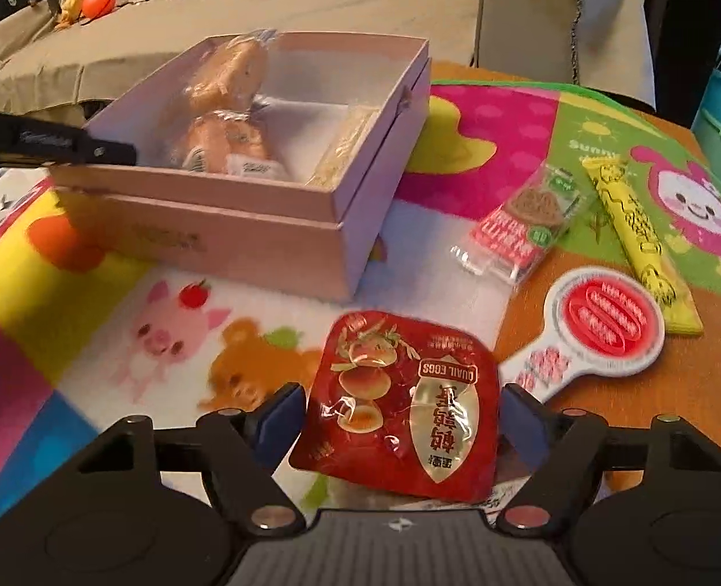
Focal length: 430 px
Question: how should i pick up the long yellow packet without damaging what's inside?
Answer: gently, around the middle, without bending it

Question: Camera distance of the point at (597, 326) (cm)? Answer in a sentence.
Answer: From the lens, the point at (597, 326) is about 17.4 centimetres away.

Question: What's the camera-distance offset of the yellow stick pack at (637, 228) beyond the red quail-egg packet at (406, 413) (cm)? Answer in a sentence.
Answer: Along the depth axis, the yellow stick pack at (637, 228) lies beyond the red quail-egg packet at (406, 413) by 7.8 centimetres.

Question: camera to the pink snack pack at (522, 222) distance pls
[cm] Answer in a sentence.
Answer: The pink snack pack at (522, 222) lies at roughly 22.7 centimetres from the camera.

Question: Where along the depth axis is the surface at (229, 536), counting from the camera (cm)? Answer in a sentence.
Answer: The surface at (229, 536) sits 5.2 centimetres from the camera.

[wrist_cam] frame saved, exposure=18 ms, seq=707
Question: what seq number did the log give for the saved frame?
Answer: the saved frame's seq number was 707.

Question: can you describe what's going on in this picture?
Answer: a black gripper is reaching over a table covered with a colorful cartoon-print cloth, with a red snack packet between its fingers. an open pink box with some wrapped food in it sits at the back left, and more small snack packs lie to the right. there's beige upholstery in the background.

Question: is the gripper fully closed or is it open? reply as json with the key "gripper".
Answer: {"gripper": "open"}

